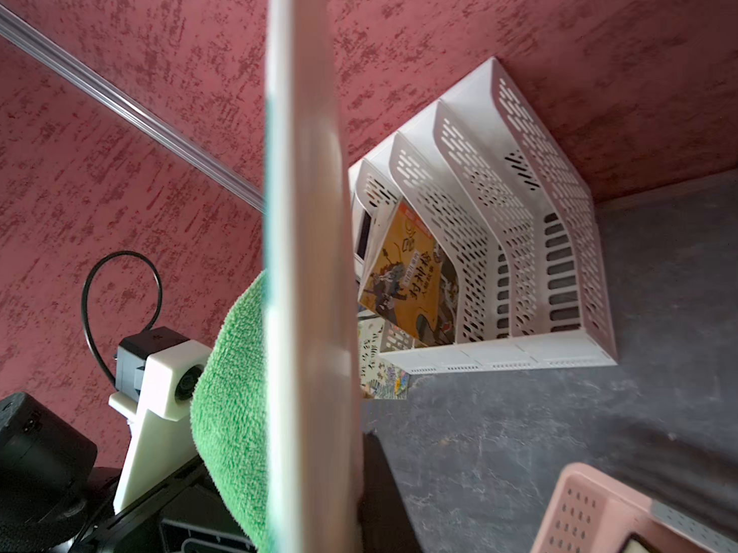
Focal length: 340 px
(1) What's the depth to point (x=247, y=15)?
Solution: 17.6 in
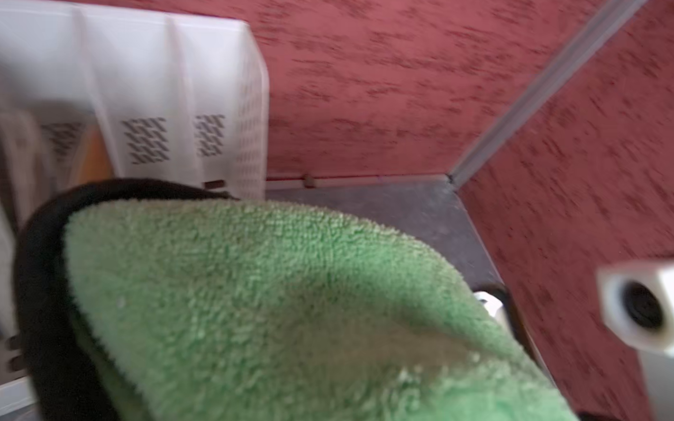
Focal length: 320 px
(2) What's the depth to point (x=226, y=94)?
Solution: 17.7 in
